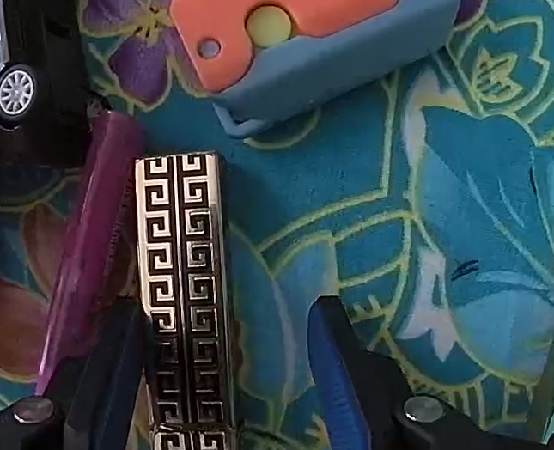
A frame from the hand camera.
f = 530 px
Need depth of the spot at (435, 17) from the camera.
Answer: 11.4 centimeters
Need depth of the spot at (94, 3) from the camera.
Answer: 13.1 centimeters
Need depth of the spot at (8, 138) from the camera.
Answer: 10.3 centimeters
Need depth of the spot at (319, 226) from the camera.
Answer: 12.7 centimeters
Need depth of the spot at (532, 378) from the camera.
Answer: 12.3 centimeters
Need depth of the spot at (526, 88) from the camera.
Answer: 12.6 centimeters
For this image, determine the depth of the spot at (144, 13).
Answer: 13.1 centimeters
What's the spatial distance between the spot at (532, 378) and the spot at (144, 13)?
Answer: 14.2 centimeters
